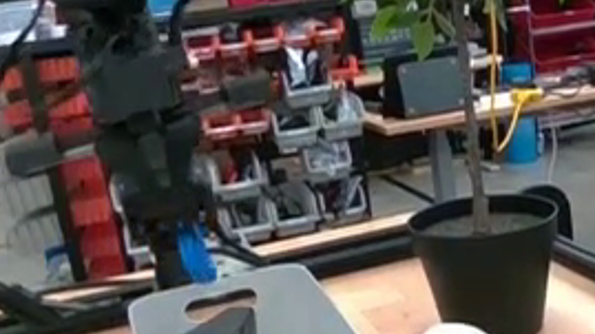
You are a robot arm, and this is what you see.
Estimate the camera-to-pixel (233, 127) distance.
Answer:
About 7.8 ft
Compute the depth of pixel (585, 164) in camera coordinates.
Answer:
About 14.7 ft
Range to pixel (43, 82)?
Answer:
About 8.8 ft
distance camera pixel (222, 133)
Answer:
About 7.8 ft
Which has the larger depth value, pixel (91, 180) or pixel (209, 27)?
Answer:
Pixel (91, 180)
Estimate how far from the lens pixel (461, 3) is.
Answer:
About 1.8 ft
